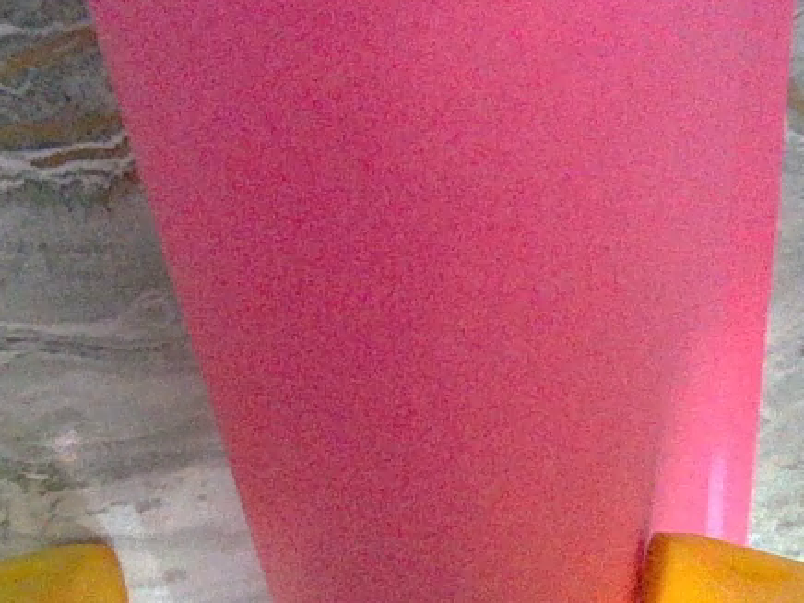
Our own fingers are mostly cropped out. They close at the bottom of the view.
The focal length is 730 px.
Give the straight-line distance between the paper at pixel (x=447, y=268) and the tool tip.
=> about 4.3 cm
